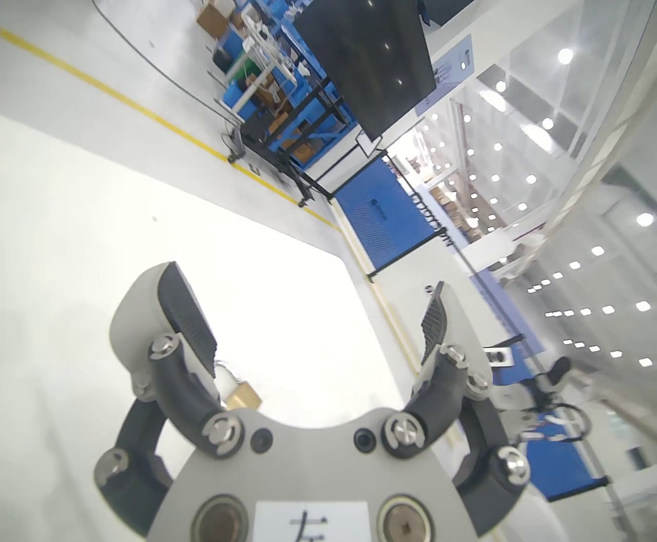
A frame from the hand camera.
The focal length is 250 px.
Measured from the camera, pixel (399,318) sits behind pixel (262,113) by 1.02 metres.
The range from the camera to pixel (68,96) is 1.08 metres.
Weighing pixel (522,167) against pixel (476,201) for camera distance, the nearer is pixel (522,167).
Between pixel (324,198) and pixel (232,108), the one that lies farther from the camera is pixel (324,198).
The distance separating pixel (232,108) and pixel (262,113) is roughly 0.90 metres.
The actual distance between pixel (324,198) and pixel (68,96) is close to 2.94 metres.
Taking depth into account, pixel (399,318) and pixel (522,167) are 4.09 metres apart.
